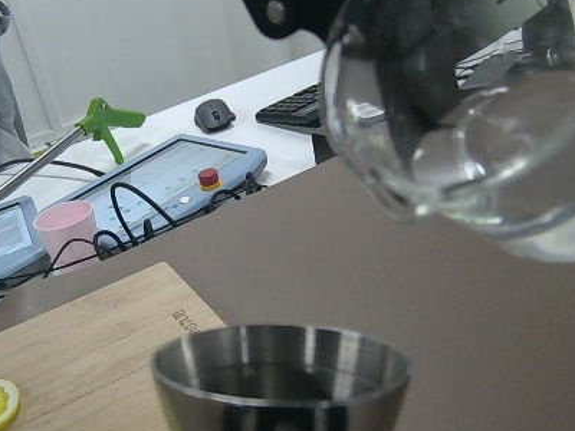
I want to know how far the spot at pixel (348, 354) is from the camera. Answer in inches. 5.1 in.
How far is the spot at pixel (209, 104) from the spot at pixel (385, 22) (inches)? 45.4 in.
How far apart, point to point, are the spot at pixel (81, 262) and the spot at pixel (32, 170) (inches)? 10.5 in.
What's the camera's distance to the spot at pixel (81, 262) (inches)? 31.0 in.
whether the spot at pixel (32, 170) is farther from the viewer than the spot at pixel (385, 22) Yes.
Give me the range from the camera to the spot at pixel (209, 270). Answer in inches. 23.6 in.
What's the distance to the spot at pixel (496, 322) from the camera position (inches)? 19.0 in.
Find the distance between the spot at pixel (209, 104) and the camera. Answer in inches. 49.3 in.
